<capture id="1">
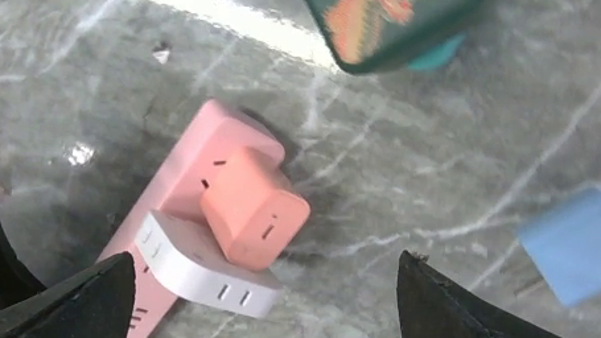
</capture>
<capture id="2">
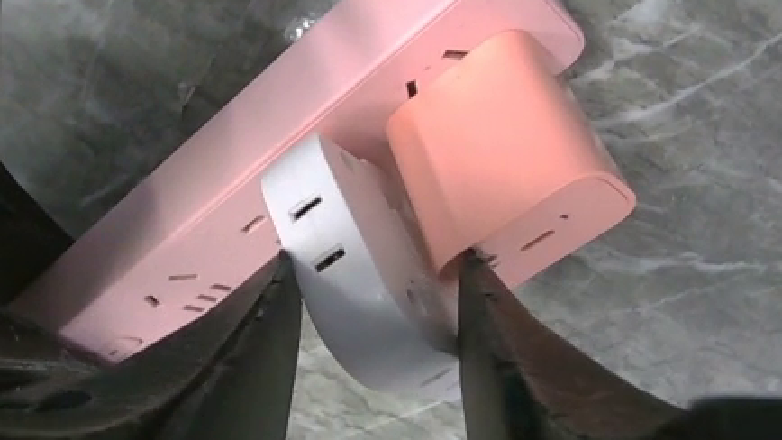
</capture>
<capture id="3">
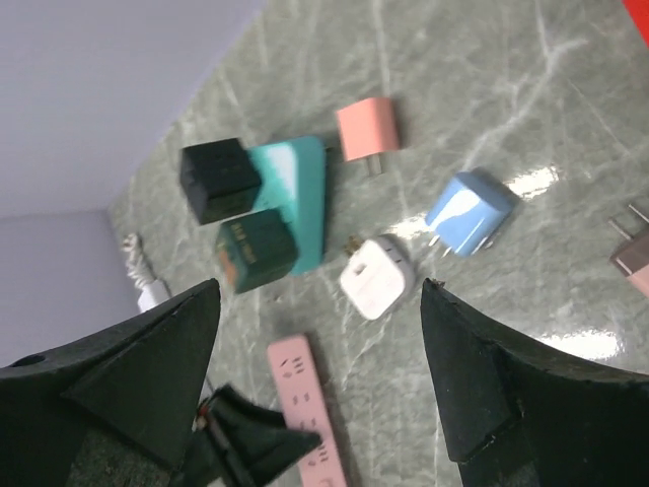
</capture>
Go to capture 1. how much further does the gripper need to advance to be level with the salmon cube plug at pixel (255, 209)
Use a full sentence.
Depth-wise, along the approach, the salmon cube plug at pixel (255, 209) lies in front of the fingers by 6.3 centimeters.
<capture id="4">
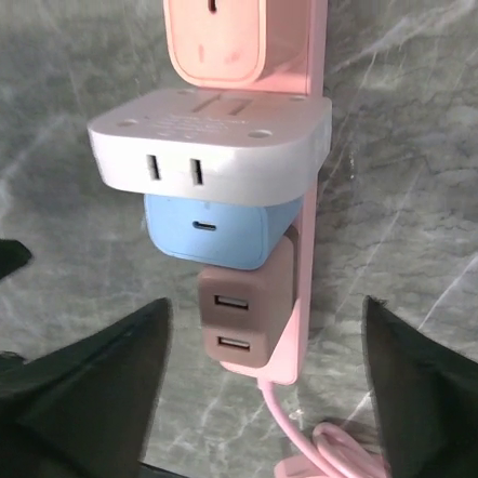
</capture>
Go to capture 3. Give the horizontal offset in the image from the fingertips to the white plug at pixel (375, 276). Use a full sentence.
Measured left/right from the fingertips, the white plug at pixel (375, 276) sits 4.2 centimeters right.
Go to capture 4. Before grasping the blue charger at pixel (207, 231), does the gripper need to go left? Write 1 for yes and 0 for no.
1
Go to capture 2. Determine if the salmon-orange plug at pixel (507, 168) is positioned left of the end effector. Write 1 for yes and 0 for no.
0
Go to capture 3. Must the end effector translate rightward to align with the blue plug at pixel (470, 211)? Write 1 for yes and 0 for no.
1
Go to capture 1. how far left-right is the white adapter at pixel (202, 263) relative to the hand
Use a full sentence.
The left/right displacement of the white adapter at pixel (202, 263) relative to the tool tip is 2.7 centimeters left.
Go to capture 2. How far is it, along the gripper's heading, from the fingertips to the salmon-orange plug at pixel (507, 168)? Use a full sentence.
The along-axis distance from the fingertips to the salmon-orange plug at pixel (507, 168) works out to 1.7 centimeters.
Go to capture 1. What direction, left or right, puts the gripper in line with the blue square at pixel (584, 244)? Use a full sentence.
The side of the gripper that the blue square at pixel (584, 244) is on is the right.
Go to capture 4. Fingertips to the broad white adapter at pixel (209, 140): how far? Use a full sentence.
The broad white adapter at pixel (209, 140) lies roughly 6.5 centimeters from the fingertips.
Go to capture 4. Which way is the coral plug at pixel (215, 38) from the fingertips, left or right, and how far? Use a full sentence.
For the fingers to line up with the coral plug at pixel (215, 38), the hand should shift 1.1 centimeters left.
